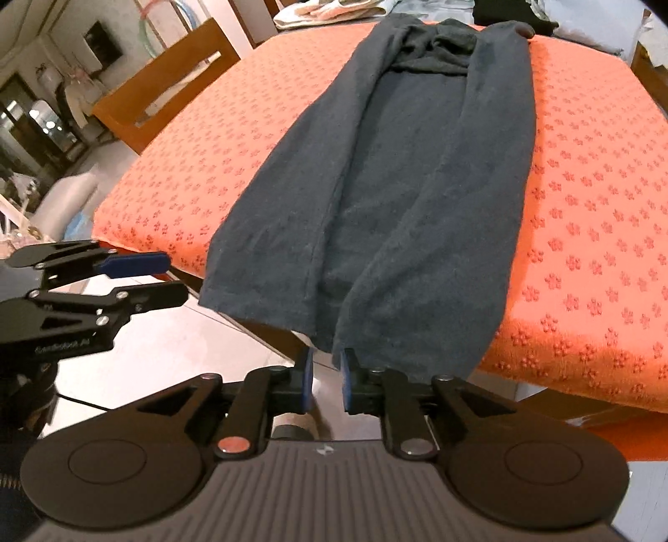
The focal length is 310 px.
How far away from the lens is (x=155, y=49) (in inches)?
90.99

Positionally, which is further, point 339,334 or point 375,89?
point 375,89

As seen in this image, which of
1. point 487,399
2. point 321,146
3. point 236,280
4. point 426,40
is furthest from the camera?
point 426,40

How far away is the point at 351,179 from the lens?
25.0 centimetres

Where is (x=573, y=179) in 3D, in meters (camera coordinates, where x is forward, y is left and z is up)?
(0.194, -0.211, 0.087)

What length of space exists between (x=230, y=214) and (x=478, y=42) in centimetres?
36.8

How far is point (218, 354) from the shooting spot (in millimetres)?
1129

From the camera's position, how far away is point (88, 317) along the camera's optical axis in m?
0.14

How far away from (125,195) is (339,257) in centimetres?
37.6

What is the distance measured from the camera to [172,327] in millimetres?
1266

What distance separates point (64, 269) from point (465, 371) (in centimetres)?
28.4

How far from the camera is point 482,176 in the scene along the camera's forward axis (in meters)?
0.21

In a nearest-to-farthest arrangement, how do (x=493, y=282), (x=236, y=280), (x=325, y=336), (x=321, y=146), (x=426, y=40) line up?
(x=493, y=282) → (x=325, y=336) → (x=236, y=280) → (x=321, y=146) → (x=426, y=40)

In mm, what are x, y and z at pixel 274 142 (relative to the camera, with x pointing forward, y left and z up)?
(328, 61, 159)

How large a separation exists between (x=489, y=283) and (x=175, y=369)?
128.3 cm

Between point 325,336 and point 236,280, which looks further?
point 236,280

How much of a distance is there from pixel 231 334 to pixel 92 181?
190.2 cm

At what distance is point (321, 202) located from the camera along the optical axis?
23.3 cm

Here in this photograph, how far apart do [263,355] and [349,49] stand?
3.186 feet

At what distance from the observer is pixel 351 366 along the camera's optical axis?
0.11 m

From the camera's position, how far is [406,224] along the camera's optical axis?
0.21 meters

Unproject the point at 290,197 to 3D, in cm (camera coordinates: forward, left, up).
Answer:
(24.3, 3.0, 6.8)

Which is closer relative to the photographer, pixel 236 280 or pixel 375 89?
pixel 236 280
